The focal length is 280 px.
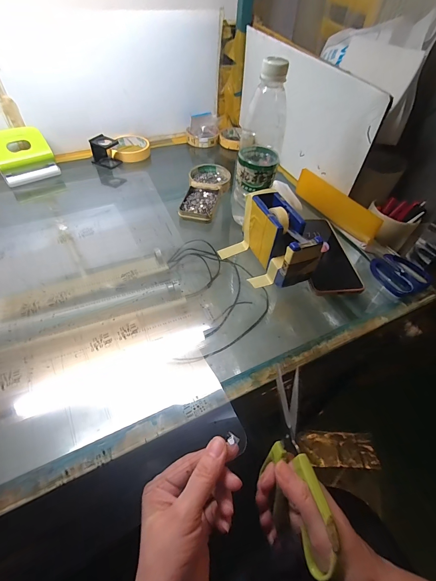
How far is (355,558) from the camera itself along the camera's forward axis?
217mm

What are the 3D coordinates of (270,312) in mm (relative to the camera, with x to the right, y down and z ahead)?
(108, 45, 579)

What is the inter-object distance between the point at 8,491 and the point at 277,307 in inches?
18.81

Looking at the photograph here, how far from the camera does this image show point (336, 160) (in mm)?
502

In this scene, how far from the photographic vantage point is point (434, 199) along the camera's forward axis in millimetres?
475

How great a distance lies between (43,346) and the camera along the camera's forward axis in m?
0.33

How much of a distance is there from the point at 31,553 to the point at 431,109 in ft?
3.08

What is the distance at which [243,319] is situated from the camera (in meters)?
0.57

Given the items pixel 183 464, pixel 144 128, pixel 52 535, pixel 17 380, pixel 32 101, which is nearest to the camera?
pixel 183 464

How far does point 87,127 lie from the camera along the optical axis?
2.094 ft

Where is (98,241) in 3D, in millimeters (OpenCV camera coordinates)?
(-190, -78, 447)

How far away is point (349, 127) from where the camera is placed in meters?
0.46

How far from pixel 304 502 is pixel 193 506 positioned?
0.295 feet

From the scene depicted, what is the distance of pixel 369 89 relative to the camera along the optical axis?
410 millimetres

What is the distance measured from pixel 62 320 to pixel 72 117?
505mm

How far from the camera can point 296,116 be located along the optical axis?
0.56 metres

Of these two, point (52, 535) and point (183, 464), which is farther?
point (52, 535)

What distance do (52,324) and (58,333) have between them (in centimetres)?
1.7

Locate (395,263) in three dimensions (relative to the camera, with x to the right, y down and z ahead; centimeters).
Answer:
(28.0, -4.2, 44.5)

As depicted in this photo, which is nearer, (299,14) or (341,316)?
(341,316)

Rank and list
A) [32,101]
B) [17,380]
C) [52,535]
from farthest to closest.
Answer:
[32,101] > [52,535] > [17,380]

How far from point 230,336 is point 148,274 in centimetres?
21.6

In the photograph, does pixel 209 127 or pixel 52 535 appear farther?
pixel 209 127
